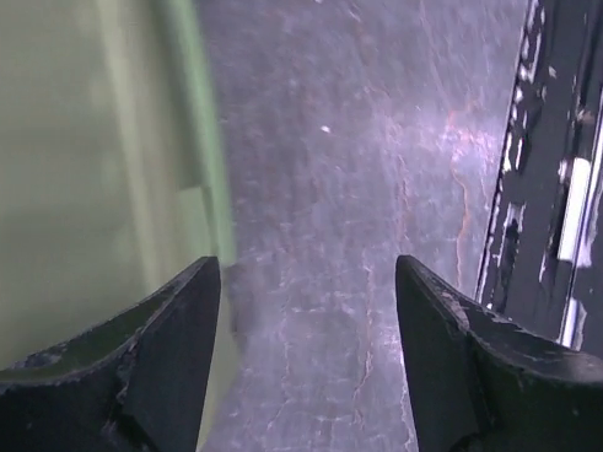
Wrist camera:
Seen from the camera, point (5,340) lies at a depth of 14.1cm.
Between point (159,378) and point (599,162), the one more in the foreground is point (159,378).
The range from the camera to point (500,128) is 32.9cm.
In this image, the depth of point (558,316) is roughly 32.4cm.
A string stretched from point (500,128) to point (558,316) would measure 13.5cm.
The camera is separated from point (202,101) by 26.6cm.
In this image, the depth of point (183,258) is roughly 24.2cm.
